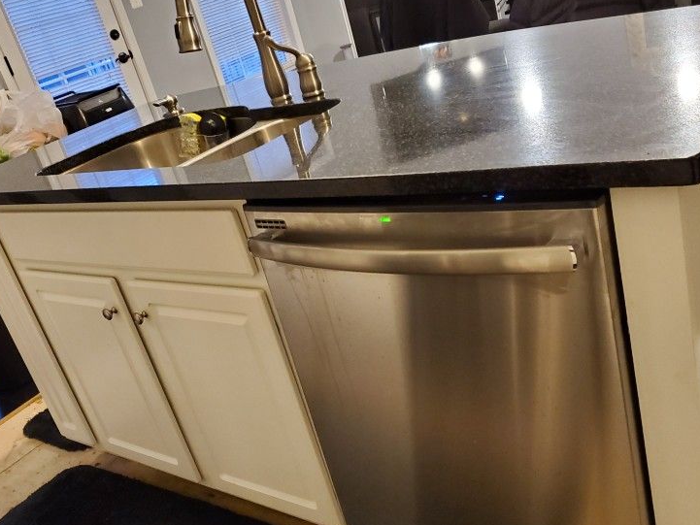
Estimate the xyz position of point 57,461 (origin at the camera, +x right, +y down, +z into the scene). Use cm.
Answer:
(-90, 61, 215)

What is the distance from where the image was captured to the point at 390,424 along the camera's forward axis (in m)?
1.09

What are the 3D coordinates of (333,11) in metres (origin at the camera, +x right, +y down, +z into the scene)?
(-0.13, -2.04, 5.76)

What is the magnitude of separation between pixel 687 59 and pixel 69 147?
146cm

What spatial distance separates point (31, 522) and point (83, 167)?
3.20ft

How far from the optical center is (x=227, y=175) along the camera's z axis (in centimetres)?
108

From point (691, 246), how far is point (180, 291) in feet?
2.97

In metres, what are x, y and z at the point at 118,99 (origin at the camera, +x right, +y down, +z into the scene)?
(-1.07, -0.75, 3.26)

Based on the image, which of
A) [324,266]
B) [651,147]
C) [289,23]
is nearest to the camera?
[651,147]

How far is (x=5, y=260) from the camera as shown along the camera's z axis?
173cm

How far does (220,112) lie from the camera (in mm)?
1815

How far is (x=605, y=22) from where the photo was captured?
4.91 ft

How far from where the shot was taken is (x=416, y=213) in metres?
0.87

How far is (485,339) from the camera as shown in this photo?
35.2 inches

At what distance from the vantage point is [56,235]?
4.93 feet

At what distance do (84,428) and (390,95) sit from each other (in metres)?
1.28

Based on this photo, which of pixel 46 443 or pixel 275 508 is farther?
pixel 46 443

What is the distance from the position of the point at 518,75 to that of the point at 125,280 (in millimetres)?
856

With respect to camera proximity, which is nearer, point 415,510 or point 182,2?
point 415,510

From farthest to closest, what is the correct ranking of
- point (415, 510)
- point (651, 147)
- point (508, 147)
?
1. point (415, 510)
2. point (508, 147)
3. point (651, 147)

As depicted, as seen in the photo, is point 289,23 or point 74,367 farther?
point 289,23

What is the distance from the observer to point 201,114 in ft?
5.99

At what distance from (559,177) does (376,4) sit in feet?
13.4
